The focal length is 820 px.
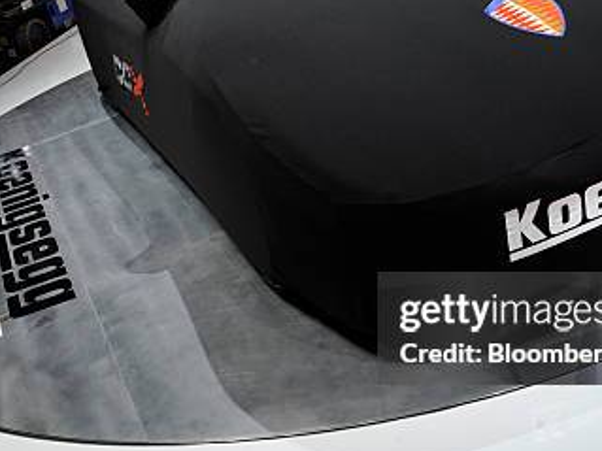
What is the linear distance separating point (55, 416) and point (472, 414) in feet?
3.66

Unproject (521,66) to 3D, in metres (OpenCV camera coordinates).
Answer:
(0.54, -0.39, 2.01)

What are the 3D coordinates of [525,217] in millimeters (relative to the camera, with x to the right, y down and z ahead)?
(509, -18, 1871)

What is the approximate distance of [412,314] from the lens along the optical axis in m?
2.03

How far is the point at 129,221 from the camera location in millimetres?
3090

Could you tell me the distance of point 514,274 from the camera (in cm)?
196

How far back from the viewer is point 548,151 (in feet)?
6.08

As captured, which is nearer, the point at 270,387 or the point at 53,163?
the point at 270,387

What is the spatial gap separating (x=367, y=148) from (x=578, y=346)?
71cm

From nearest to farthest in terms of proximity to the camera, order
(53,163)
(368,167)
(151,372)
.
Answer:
(368,167) < (151,372) < (53,163)

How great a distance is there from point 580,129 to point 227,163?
942 mm

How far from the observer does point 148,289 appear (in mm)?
2657

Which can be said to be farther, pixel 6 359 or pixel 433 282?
pixel 6 359

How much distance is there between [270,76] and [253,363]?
77cm

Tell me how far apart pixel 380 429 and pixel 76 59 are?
4034 millimetres

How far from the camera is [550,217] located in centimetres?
189

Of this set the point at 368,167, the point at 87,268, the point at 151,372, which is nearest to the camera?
the point at 368,167

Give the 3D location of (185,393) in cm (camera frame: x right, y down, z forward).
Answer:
(-31, 45, 217)

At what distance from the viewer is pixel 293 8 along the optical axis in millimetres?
2330

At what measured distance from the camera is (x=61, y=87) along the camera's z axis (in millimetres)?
4783

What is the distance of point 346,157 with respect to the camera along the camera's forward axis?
6.28 feet

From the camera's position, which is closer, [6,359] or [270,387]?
[270,387]

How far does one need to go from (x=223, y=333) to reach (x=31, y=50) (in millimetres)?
4041
